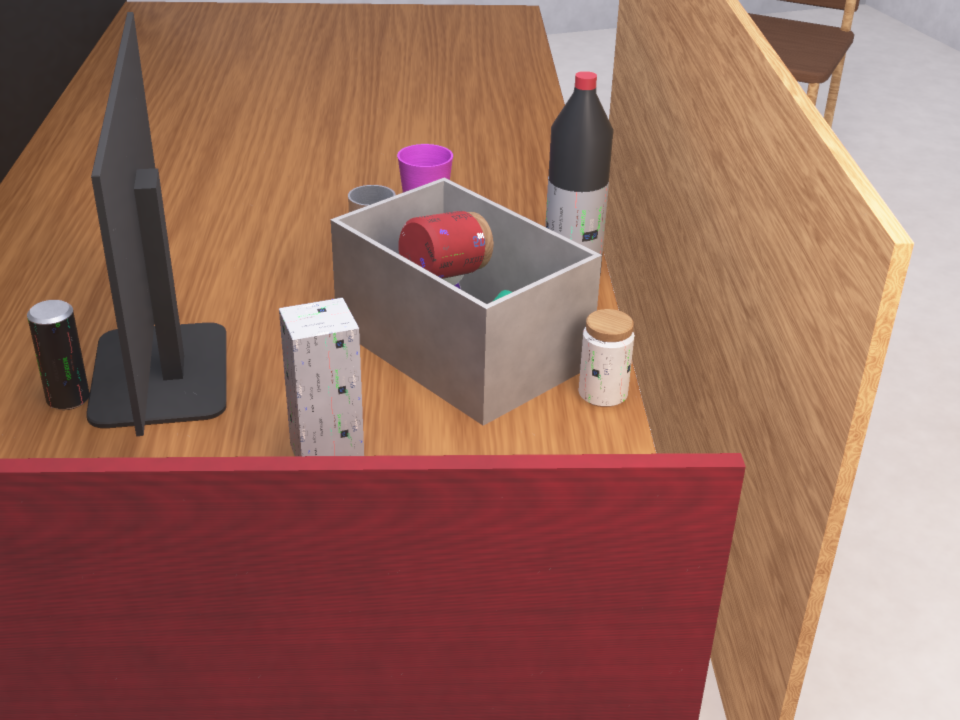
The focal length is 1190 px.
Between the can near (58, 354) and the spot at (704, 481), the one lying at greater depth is the can near (58, 354).
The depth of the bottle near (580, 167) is 1.7 m.
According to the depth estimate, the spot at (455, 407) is 1.5 m from the camera.
